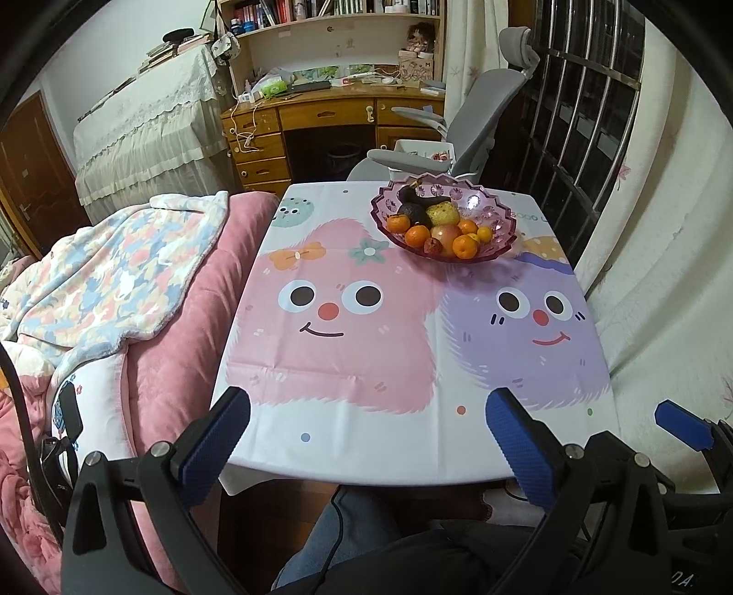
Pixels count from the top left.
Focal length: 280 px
farther object (the grey office chair at (x=477, y=119) | the cartoon tablecloth at (x=367, y=348))	grey office chair
farther object (pixel (x=345, y=169) | the dark avocado at (x=413, y=212))	pixel (x=345, y=169)
farther object (the yellow pear at (x=441, y=212) | the wooden desk at (x=330, y=120))	wooden desk
farther object (pixel (x=136, y=230) | the pink quilt at (x=179, y=354))	pixel (x=136, y=230)
farther object (pixel (x=463, y=234) | pixel (x=303, y=124))	pixel (x=303, y=124)
farther object (pixel (x=512, y=107) | pixel (x=489, y=374))	pixel (x=512, y=107)
